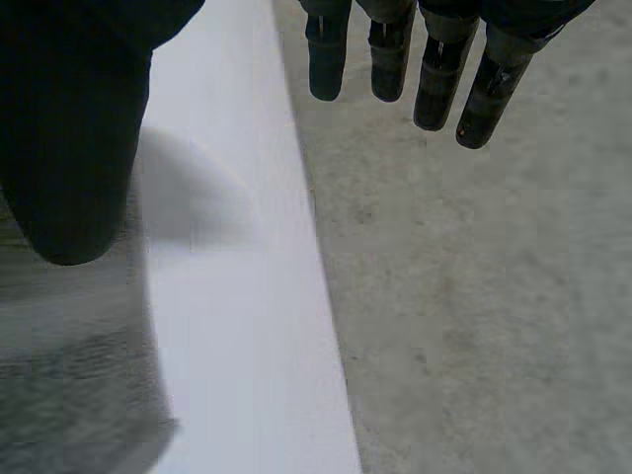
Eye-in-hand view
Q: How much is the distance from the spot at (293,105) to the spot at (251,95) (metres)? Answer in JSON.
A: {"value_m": 0.16}
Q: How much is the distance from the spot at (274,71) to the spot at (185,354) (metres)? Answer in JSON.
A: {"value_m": 0.40}
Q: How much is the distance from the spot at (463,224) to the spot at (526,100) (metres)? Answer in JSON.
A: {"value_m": 0.17}
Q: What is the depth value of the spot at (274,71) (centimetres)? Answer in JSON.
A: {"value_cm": 51}
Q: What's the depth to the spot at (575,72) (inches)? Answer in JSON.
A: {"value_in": 18}
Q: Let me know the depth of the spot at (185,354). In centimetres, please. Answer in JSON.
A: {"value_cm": 23}
